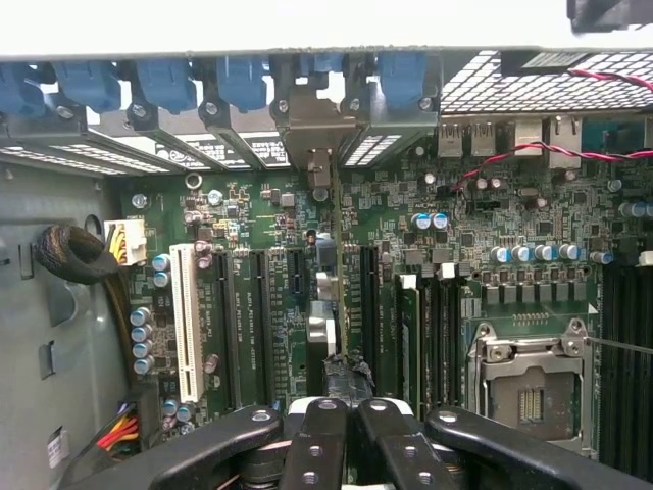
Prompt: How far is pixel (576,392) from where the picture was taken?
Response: Roughly 23.9 cm from the viewpoint.

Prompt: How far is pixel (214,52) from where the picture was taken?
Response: Roughly 7.4 cm from the viewpoint.

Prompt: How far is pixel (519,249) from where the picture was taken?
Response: Roughly 22.4 cm from the viewpoint.

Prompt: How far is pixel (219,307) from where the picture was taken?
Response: Roughly 22.4 cm from the viewpoint.

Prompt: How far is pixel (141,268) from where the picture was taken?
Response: Roughly 22.3 cm from the viewpoint.

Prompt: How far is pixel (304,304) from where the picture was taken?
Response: Roughly 22.9 cm from the viewpoint.

